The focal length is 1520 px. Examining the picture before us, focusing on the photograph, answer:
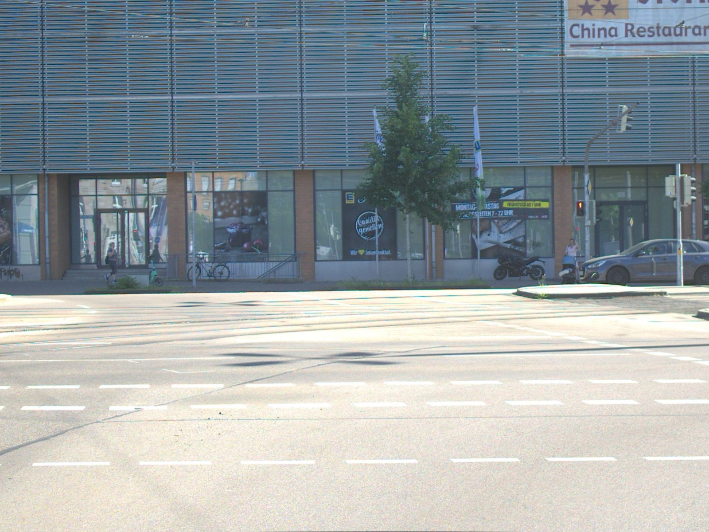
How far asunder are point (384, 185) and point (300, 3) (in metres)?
11.7

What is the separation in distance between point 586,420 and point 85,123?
5304cm

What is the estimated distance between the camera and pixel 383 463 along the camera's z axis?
10317mm

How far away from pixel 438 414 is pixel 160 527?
16.2ft

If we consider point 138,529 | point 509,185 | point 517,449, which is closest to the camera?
point 138,529

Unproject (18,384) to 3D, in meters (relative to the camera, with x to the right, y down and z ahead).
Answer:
(-3.32, 1.16, 15.03)

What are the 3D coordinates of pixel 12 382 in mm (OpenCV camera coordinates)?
(-3470, 1170, 15439)

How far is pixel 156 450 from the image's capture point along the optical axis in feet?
35.6

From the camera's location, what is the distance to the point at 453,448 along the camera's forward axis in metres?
10.9

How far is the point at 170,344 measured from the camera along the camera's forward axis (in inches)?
814

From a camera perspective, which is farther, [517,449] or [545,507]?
[517,449]

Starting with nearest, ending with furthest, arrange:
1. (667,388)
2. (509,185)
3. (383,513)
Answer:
1. (383,513)
2. (667,388)
3. (509,185)

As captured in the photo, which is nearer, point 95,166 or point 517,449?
point 517,449

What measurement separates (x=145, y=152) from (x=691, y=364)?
157ft

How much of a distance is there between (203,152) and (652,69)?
1878 centimetres

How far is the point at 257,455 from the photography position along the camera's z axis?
10.6m

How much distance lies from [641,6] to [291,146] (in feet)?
50.5

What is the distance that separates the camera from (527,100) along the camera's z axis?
62.2 metres

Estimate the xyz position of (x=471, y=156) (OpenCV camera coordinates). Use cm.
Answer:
(413, -383, 5364)

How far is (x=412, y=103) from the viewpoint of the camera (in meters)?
54.3

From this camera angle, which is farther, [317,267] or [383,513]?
[317,267]

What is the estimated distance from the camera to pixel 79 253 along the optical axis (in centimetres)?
6481

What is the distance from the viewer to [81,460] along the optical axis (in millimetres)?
10440
